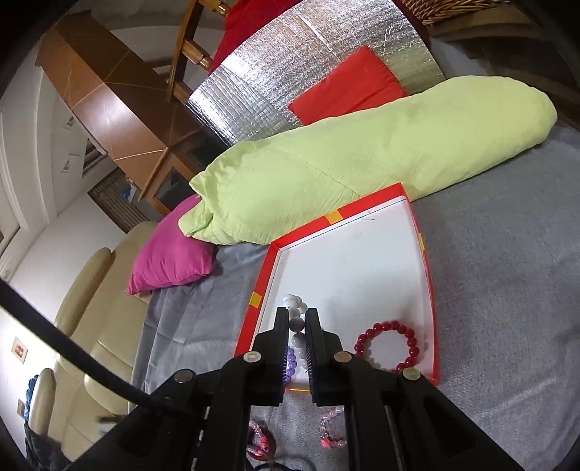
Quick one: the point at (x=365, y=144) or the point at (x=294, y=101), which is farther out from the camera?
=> The point at (x=294, y=101).
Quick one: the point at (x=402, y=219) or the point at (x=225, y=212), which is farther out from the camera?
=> The point at (x=225, y=212).
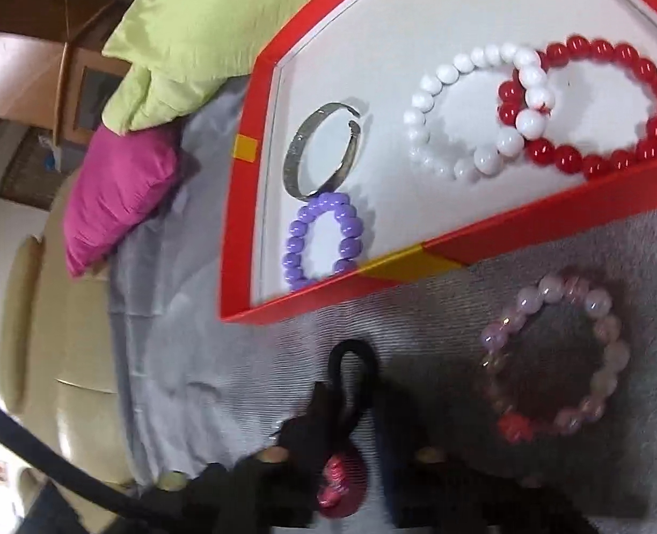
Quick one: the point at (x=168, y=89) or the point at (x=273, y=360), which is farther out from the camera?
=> The point at (x=168, y=89).
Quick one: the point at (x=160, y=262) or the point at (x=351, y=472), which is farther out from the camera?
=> The point at (x=160, y=262).
